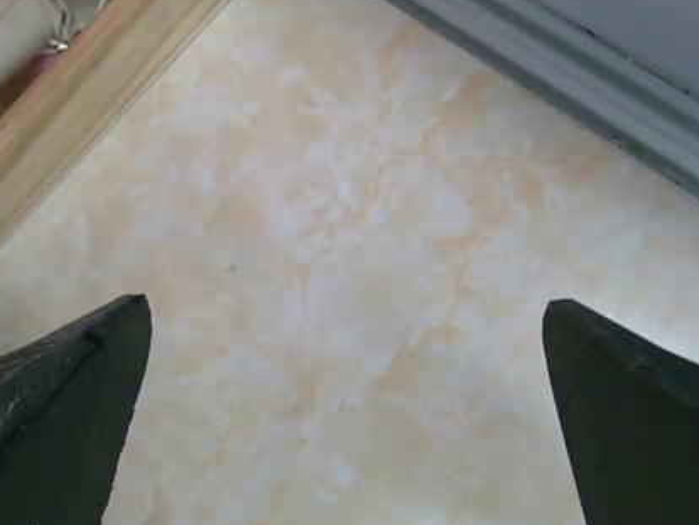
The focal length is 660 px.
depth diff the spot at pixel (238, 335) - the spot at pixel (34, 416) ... 25.2 centimetres
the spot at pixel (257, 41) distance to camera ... 38.4 centimetres
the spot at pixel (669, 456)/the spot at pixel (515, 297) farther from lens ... the spot at pixel (515, 297)
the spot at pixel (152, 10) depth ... 36.0 centimetres
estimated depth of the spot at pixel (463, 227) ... 33.0 centimetres
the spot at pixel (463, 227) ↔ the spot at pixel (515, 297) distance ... 4.4 centimetres
